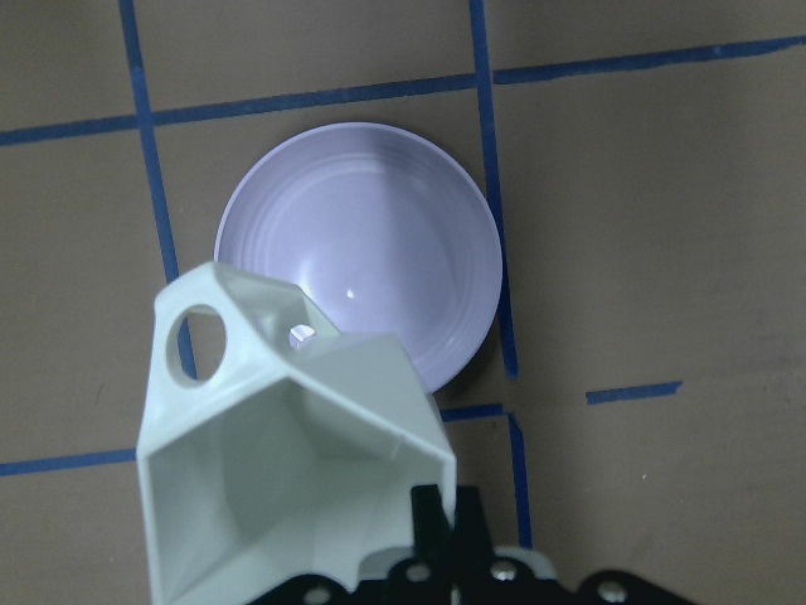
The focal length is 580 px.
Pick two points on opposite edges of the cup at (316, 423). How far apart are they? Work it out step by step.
Physical size ~ 8.2 cm
Opposite edges: (138, 443), (436, 411)
Size in pixels = sqrt((436 - 138)**2 + (443 - 411)**2) = 300 px
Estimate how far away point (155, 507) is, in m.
0.157
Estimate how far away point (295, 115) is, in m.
0.408
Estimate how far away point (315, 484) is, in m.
0.220
